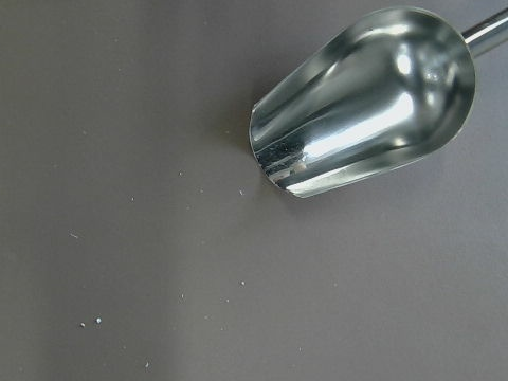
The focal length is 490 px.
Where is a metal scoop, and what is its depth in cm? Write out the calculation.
Pixel: (364, 101)
Endpoints: (397, 7), (458, 130)
Apparent size = √((458 − 397)² + (130 − 7)²) = 137 px
Real size ≈ 8.8 cm
Depth = focal length × real size / apparent size = 490 × 8.8 / 137 = 31.5 cm
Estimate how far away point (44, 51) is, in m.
0.339
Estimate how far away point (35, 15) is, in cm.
33.8
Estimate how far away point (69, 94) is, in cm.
33.9
